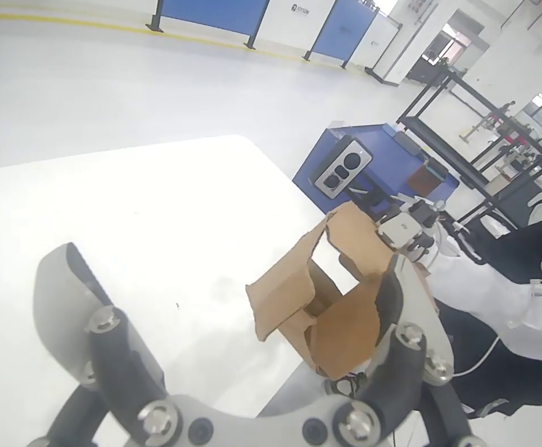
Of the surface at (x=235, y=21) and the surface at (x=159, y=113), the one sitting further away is the surface at (x=235, y=21).
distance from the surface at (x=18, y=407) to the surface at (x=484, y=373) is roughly 95.1 cm
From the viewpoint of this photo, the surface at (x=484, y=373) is 65.5 cm away.
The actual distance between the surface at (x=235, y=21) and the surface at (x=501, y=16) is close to 550.4 cm.
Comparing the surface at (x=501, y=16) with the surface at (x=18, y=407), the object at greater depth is the surface at (x=501, y=16).
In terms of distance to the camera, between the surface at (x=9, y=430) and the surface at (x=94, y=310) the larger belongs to the surface at (x=9, y=430).
